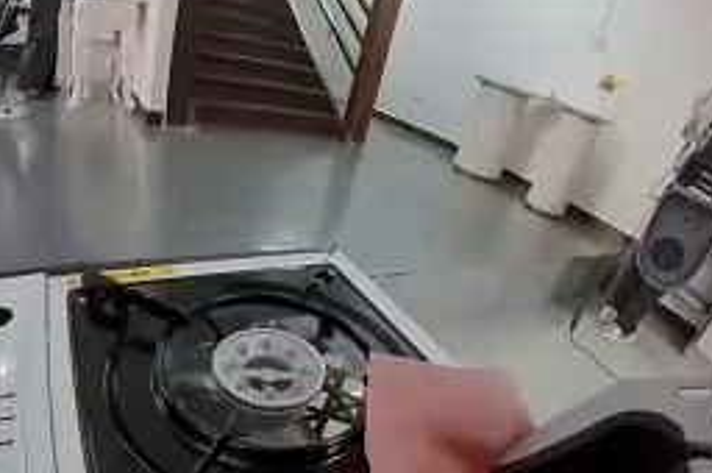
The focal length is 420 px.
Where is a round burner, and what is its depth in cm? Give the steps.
Pixel: (262, 368)
Opposite edges: (212, 368), (324, 368)
Apparent size = 324 − 212 = 112 px
Physical size ≈ 6.8 cm
Depth = focal length × physical size / apparent size = 420 × 6.8 / 112 = 25.5 cm
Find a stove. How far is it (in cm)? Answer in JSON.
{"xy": [120, 410], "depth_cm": 19.6}
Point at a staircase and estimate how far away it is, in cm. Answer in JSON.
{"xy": [246, 68], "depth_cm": 282.4}
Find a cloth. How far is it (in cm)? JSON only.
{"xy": [443, 429], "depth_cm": 20.2}
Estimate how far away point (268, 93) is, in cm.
286.9
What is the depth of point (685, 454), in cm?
12.9
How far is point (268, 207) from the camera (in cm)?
184.5
